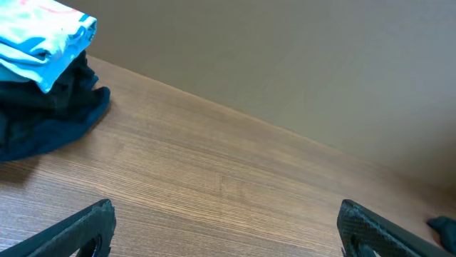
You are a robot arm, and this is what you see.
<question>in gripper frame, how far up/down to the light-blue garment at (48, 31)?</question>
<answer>56mm up</answer>
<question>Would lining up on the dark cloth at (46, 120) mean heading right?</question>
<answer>no</answer>
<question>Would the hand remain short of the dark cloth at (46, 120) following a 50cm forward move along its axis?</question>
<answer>no</answer>
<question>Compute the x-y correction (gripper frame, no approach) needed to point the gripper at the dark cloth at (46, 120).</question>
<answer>233mm left, then 47mm down</answer>
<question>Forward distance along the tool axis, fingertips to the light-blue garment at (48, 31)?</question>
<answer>223mm</answer>
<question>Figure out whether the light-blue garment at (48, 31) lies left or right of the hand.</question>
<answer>left</answer>
